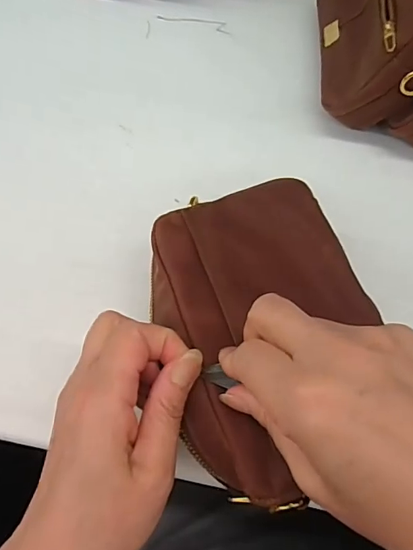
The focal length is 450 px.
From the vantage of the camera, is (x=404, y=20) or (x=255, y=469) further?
(x=404, y=20)

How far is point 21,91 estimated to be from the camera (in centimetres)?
43.4

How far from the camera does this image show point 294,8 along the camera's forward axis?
19.04 inches

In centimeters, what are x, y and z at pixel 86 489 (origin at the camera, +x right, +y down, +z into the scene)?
(-5.0, 9.0, 19.7)

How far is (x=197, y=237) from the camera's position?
283mm

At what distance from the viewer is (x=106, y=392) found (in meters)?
0.209

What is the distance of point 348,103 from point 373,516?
31.9 centimetres

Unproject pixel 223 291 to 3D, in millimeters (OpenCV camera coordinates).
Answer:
(10, 10, 261)

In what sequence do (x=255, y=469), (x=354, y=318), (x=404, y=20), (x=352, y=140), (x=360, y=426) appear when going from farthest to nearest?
(x=352, y=140)
(x=404, y=20)
(x=354, y=318)
(x=255, y=469)
(x=360, y=426)

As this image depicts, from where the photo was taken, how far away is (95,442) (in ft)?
0.660

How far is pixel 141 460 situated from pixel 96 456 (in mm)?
22

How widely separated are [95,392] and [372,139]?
352 mm

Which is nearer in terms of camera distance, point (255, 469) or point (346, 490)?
point (346, 490)

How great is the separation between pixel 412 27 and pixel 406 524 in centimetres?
31.9

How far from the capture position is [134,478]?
0.204 meters

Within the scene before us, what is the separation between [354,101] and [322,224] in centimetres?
14.0

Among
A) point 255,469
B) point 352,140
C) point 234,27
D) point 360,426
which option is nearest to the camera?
point 360,426

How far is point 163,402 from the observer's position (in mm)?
224

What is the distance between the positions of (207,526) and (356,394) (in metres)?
0.352

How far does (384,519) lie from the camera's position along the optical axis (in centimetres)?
15.4

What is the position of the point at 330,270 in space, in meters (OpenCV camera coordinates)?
(0.077, -0.003, 0.274)

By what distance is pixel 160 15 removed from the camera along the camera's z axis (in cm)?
48.6

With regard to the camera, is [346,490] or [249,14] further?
[249,14]
